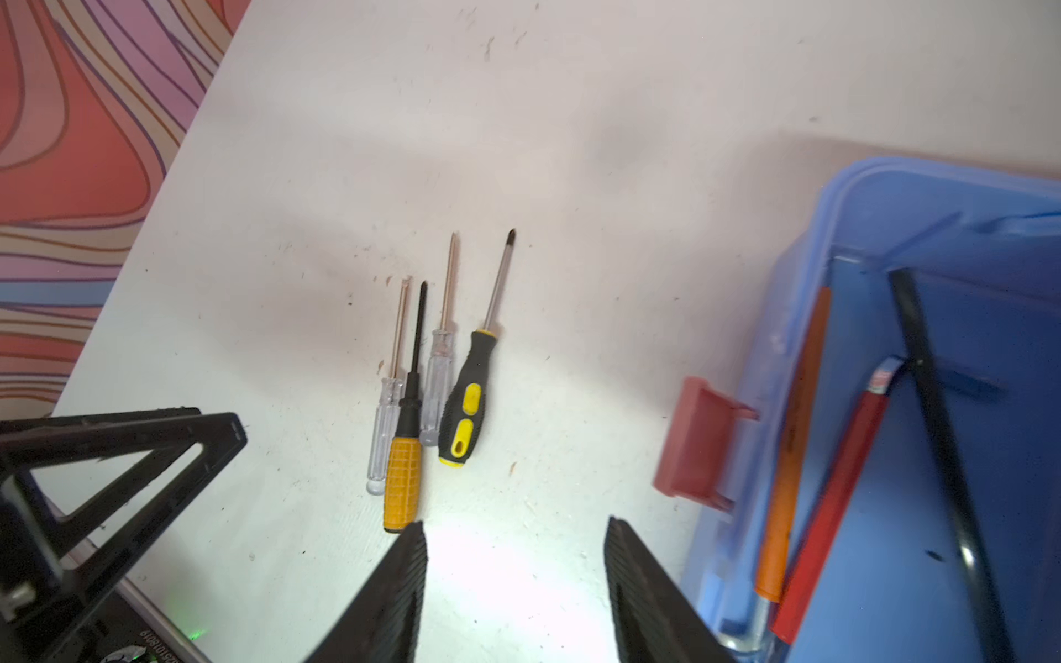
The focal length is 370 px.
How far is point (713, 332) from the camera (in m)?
0.23
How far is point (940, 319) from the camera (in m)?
0.20
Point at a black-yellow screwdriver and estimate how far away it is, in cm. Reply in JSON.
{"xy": [466, 404], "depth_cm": 23.4}
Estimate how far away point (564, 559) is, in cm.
22.3
